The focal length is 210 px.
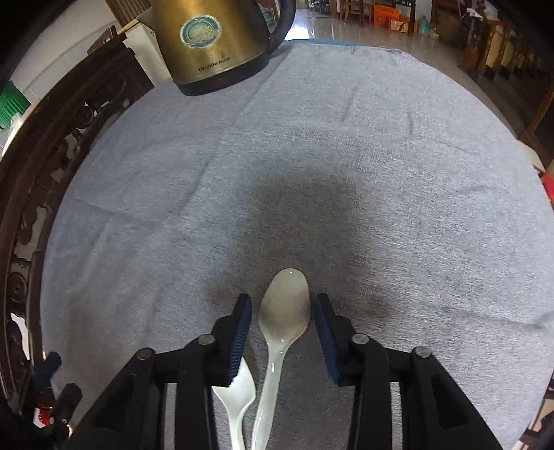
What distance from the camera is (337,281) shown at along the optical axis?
12.5 centimetres

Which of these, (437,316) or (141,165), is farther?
(141,165)

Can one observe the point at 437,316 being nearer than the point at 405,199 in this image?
Yes

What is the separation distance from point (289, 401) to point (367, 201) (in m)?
0.141

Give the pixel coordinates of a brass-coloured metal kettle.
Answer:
[211,41]

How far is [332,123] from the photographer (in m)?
0.167

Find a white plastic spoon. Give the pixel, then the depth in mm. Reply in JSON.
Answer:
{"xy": [284, 311], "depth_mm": 117}

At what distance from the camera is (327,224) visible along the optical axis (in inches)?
5.42

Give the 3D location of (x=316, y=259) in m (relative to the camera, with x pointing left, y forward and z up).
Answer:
(-0.022, 0.131, -0.010)

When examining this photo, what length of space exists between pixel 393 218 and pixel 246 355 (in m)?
0.132

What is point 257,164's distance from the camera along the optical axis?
16.4cm

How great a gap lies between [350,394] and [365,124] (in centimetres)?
21.2

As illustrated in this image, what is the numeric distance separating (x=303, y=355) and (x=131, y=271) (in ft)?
0.514

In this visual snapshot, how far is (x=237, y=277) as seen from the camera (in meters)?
0.136

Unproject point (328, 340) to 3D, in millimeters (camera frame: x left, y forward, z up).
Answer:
(-20, 83, -41)

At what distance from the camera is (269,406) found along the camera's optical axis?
0.331 feet

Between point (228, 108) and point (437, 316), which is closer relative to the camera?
point (437, 316)

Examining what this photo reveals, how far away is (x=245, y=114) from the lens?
19.2cm

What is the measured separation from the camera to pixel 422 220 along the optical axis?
4.95 inches
